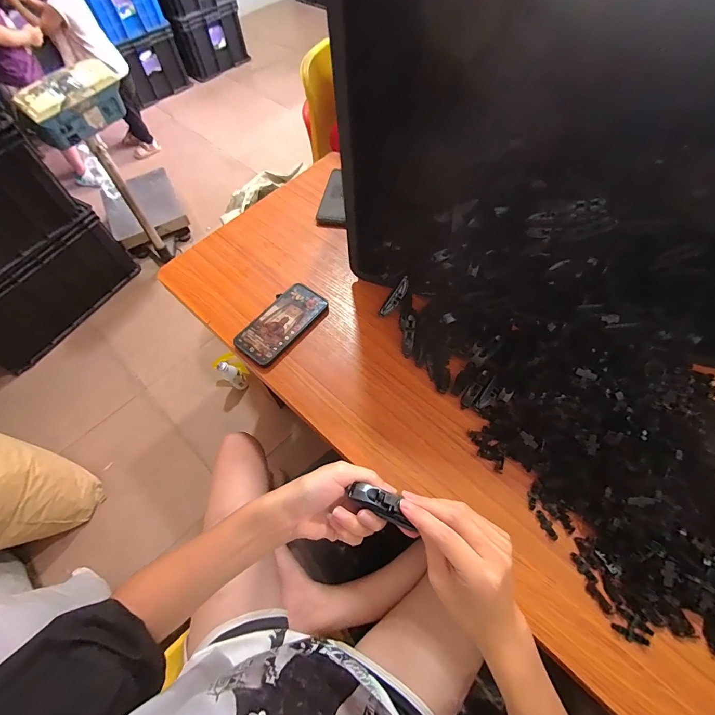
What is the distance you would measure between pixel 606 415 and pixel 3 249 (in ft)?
5.61

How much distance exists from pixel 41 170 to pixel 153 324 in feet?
1.93

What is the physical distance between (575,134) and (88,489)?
148.4 centimetres

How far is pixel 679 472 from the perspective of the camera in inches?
16.34

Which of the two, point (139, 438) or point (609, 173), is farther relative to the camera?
point (139, 438)

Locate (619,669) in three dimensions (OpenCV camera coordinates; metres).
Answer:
(0.274, 0.327, 0.379)

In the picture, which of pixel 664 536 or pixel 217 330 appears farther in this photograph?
pixel 217 330

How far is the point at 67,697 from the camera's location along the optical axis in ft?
0.79

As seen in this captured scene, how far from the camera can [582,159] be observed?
629mm

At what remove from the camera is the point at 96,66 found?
101.6 cm

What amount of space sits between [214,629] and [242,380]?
31.81 inches

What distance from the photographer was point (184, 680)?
36.3 cm

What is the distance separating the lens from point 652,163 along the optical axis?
0.57 metres

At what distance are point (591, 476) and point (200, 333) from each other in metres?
1.33

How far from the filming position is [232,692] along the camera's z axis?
0.34 m

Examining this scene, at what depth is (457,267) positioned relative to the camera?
606 mm

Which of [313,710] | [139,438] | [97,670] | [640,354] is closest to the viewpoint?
[97,670]

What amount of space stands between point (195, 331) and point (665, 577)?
1.44 m

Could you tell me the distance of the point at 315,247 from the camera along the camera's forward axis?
717mm

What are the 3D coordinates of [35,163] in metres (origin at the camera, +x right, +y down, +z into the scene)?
(-1.021, -0.614, 1.144)

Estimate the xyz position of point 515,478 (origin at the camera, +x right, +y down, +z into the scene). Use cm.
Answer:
(20.9, 16.1, 48.2)

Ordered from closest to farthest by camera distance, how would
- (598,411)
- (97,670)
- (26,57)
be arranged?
(97,670)
(598,411)
(26,57)

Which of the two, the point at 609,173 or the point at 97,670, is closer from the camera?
the point at 97,670
